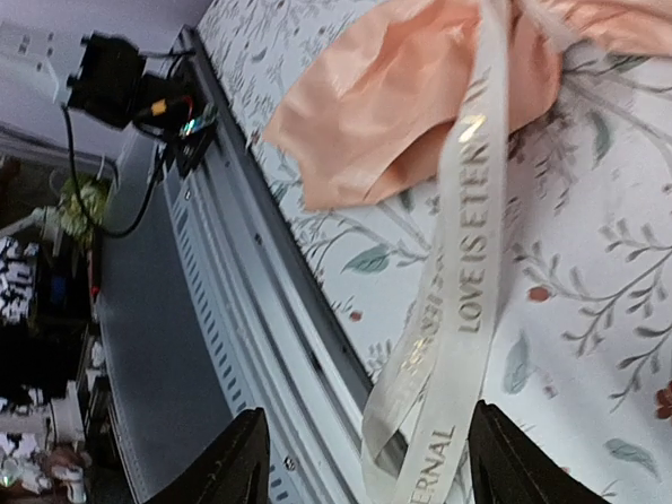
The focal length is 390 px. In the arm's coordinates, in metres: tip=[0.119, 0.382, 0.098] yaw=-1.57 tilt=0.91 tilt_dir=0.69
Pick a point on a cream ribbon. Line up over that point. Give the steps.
Cream ribbon: pixel (441, 356)
Going straight down, the gripper lands at: (493, 375)
Error right in the image ≈ -0.026 m
Error up in the image ≈ 0.009 m
Image right, in the arm's axes = (cos(yaw), sin(yaw)) = (cos(-1.57), sin(-1.57)) = (0.001, -1.000)
Image up, in the arm's axes = (-sin(yaw), cos(yaw)) = (1.000, 0.001)
Move = error right × image right + error up × image up = -0.026 × (0.001, -1.000) + 0.009 × (1.000, 0.001) = (0.009, 0.026) m
Goal = tip + move = (0.119, 0.382) + (0.009, 0.026) = (0.128, 0.408) m
Distance to move = √(0.009² + 0.026²) = 0.028 m
Lined up before moving (within 0.02 m)? 0.028 ≥ 0.02, so no
